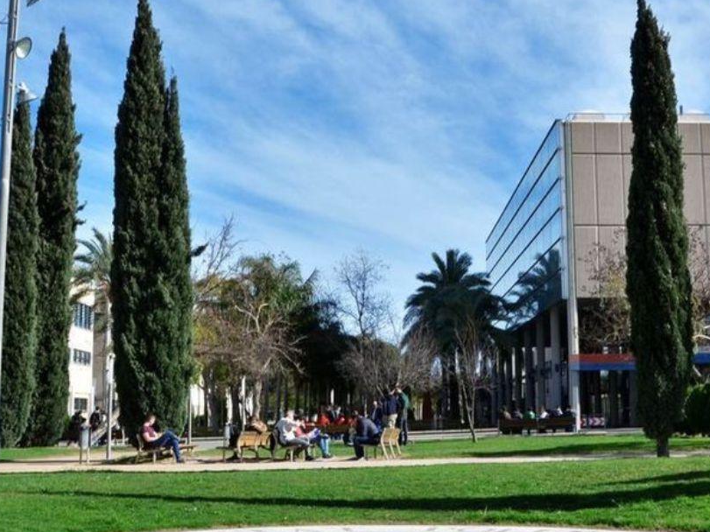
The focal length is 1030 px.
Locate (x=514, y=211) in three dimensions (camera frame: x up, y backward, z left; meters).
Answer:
(4.19, -78.84, -12.21)

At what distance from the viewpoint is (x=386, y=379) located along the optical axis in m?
55.3

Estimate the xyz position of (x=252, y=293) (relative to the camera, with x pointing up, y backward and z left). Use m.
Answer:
(-1.46, -55.12, 5.43)

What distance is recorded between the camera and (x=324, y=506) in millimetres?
13283

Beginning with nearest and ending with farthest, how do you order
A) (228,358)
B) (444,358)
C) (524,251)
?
(228,358)
(444,358)
(524,251)

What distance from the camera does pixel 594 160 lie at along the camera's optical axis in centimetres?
5418

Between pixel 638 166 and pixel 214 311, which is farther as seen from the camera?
pixel 214 311

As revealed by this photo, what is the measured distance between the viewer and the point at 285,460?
23.9 meters

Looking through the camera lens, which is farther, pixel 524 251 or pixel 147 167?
pixel 524 251

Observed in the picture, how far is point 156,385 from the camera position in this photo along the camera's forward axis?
26.2m

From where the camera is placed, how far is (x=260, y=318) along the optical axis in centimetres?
5542

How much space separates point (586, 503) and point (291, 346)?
4080 cm

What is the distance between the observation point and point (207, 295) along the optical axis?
48.6m

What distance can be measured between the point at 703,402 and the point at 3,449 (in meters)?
20.6

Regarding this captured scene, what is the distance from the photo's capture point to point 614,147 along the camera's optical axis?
5421 cm

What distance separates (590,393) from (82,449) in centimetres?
4042

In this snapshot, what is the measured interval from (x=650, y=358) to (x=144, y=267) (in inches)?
502

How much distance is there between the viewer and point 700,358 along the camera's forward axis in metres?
55.9

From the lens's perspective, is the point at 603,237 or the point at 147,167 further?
the point at 603,237

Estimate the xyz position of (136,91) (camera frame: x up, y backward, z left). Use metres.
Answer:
(4.53, -27.04, 5.67)

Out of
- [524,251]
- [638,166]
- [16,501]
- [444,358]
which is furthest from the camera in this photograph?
[524,251]

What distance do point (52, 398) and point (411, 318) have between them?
29.4m

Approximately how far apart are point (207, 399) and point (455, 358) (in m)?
15.7
